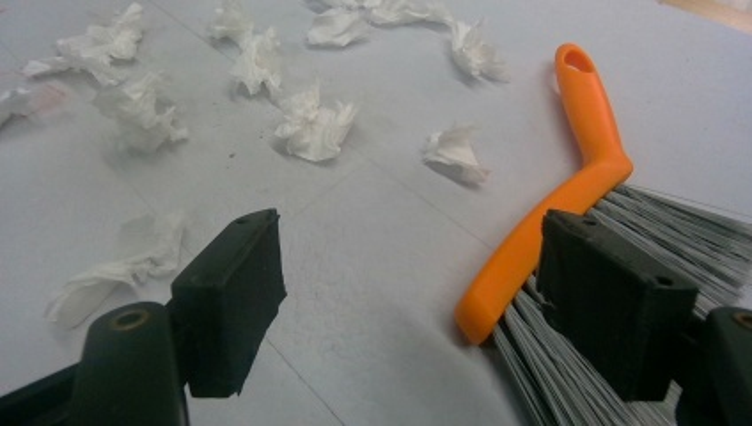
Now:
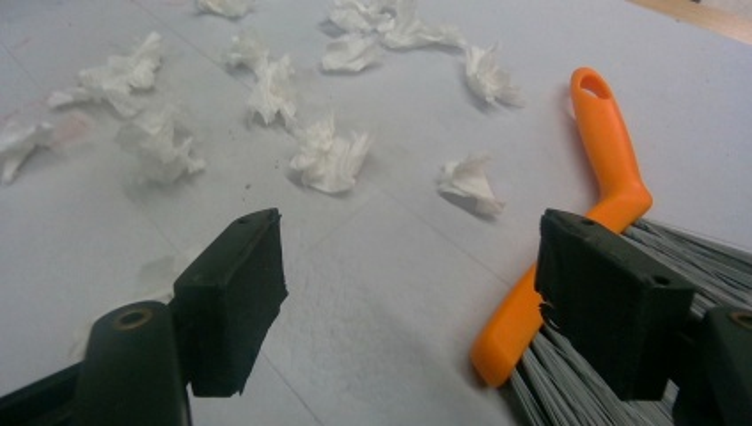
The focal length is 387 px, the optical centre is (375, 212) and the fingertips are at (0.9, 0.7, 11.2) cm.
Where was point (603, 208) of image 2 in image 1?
[585, 174]
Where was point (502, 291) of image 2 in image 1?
[486, 255]
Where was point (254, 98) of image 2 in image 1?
[238, 69]
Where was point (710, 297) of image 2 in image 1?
[688, 258]
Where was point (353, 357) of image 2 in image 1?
[337, 318]
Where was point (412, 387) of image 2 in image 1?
[396, 346]
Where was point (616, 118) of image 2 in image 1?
[599, 90]
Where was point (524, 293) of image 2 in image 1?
[505, 255]
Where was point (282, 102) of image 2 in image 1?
[267, 73]
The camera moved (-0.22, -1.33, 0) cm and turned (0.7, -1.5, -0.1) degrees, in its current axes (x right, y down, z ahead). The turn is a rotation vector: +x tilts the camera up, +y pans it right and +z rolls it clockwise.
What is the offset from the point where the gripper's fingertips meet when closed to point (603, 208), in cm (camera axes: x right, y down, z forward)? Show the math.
Match in image 1: (585, 174)
Lens distortion: small
With the camera's turn undone = (585, 174) rotated by (-0.7, 1.5, 0.1) degrees = (598, 179)
Disparity in y = 179 − 208 = -29 px
Pixels from centre = 179 − 212 = -33 px
Depth = (focal length × move down − pixels from centre × move ahead) ÷ disparity = (387 × (-1.33) − (-33) × 0) ÷ (-29) = (-514.71 − 0) ÷ (-29) = -514.71 ÷ (-29) = 17.7 cm
Right of the camera = (x − centre x) × depth ÷ focal length = (603 − 375) × 17.7 ÷ 387 = 10.4 cm
Down from the camera = (y − centre y) × depth ÷ focal length = (208 − 212) × 17.7 ÷ 387 = -0.2 cm
Offset = (right, down, depth) − fingertips = (10.4, -0.2, 17.7) − (0.9, 0.7, 11.2) = (9.5, -0.9, 6.5) cm
Between the fingers? no
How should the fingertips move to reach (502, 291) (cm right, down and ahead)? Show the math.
Match in image 1: (486, 255)
Lens distortion: small
With the camera's turn undone = (486, 255) rotated by (-0.7, 1.5, 0.1) degrees = (497, 260)
Disparity in y = 260 − 291 = -31 px
Pixels from centre = 260 − 212 = 48 px
Depth = (focal length × move down − pixels from centre × move ahead) ÷ disparity = (387 × (-1.33) − 48 × 0) ÷ (-31) = (-514.71 − 0) ÷ (-31) = -514.71 ÷ (-31) = 16.6 cm
Right of the camera = (x − centre x) × depth ÷ focal length = (502 − 375) × 16.6 ÷ 387 = 5.4 cm
Down from the camera = (y − centre y) × depth ÷ focal length = (291 − 212) × 16.6 ÷ 387 = 3.4 cm
Offset = (right, down, depth) − fingertips = (5.4, 3.4, 16.6) − (0.9, 0.7, 11.2) = (4.5, 2.7, 5.4) cm
Between the fingers? no
